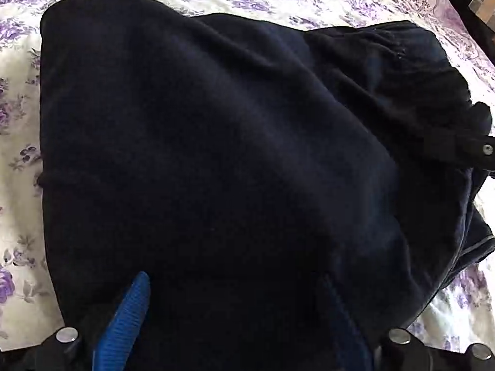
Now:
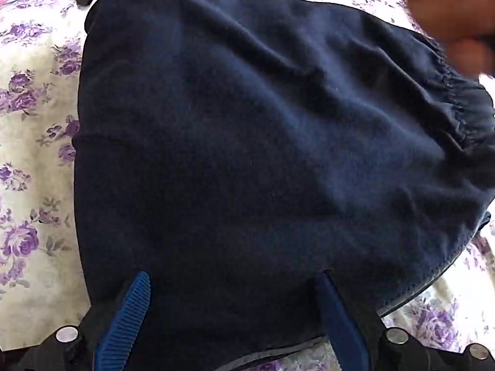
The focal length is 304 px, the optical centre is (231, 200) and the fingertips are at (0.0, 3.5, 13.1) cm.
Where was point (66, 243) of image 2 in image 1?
[44, 288]
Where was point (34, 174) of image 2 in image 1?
[7, 206]
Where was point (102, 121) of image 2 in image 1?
[65, 148]
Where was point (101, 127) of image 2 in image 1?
[65, 154]
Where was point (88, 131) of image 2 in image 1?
[51, 160]
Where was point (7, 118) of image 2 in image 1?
out of view
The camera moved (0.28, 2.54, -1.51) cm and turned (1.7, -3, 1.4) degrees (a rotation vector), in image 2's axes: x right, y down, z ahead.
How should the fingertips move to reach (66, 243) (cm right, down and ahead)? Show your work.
Same point in image 1: (44, 288)
Lens distortion: too large to triangulate
Estimated depth ≈ 13.5 cm
Right of the camera ≈ -8.2 cm
Down from the camera ≈ 2.1 cm
Offset = (right, down, depth) - fingertips = (-8.2, 2.1, 13.5) - (0.0, 3.5, 13.1) = (-8.2, -1.4, 0.4) cm
If I closed now, would that point be between the fingertips? no
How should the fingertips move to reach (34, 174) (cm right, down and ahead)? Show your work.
Same point in image 1: (7, 206)
Lens distortion: too large to triangulate
Estimated depth ≈ 14.7 cm
Right of the camera ≈ -11.2 cm
Down from the camera ≈ -1.5 cm
Offset = (right, down, depth) - fingertips = (-11.2, -1.5, 14.7) - (0.0, 3.5, 13.1) = (-11.2, -5.0, 1.6) cm
If I closed now, would that point be between the fingertips? no
